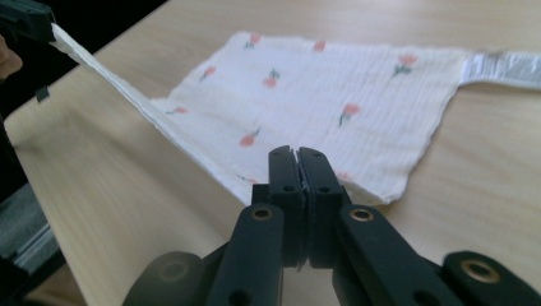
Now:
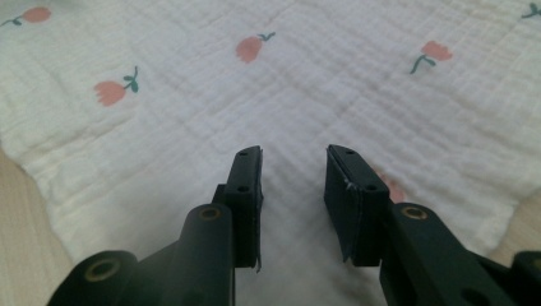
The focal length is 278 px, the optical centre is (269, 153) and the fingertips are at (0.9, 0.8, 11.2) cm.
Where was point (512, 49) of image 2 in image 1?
[391, 95]
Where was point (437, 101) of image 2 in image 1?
[357, 135]
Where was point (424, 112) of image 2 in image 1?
[352, 144]
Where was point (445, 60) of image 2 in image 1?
[357, 112]
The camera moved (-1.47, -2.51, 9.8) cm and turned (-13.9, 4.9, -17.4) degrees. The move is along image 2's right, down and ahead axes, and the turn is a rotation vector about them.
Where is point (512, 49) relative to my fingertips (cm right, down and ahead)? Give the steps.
Match in image 1: (391, 95)
Lens distortion: small
Corrected for the turn = (391, 95) rotated by (13.9, -4.9, 17.4) degrees = (393, 62)
Disparity in x = 393 - 512 = -119 px
Pixels from centre = 393 - 269 = 124 px
Depth = (focal length * move right - pixels from centre * move ahead) / disparity = (278 * (-1.47) - 124 * 9.8) / (-119) = (-408.66 - 1215.2) / (-119) = -1623.86 / (-119) = 13.6 cm
Right of the camera = (x - centre x) * depth / focal length = (512 - 269) * 13.6 / 278 = 11.9 cm
Down from the camera = (y - centre y) * depth / focal length = (49 - 153) * 13.6 / 278 = -5.1 cm
From the fingertips = (right, down, depth) - fingertips = (11.9, -5.1, 13.6) - (0.9, 0.8, 11.2) = (11.0, -5.9, 2.4) cm
Would closing now pinch that exact spot? no
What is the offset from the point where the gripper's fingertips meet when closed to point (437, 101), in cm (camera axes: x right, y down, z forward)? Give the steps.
Match in image 1: (357, 135)
Lens distortion: small
Corrected for the turn = (357, 135) rotated by (13.9, -4.9, 17.4) degrees = (346, 92)
Disparity in x = 346 - 437 = -91 px
Pixels from centre = 346 - 269 = 77 px
Depth = (focal length * move right - pixels from centre * move ahead) / disparity = (278 * (-1.47) - 77 * 9.8) / (-91) = (-408.66 - 754.6) / (-91) = -1163.26 / (-91) = 12.8 cm
Right of the camera = (x - centre x) * depth / focal length = (437 - 269) * 12.8 / 278 = 7.7 cm
Down from the camera = (y - centre y) * depth / focal length = (101 - 153) * 12.8 / 278 = -2.4 cm
From the fingertips = (right, down, depth) - fingertips = (7.7, -2.4, 12.8) - (0.9, 0.8, 11.2) = (6.8, -3.2, 1.6) cm
Would closing now pinch that exact spot? no
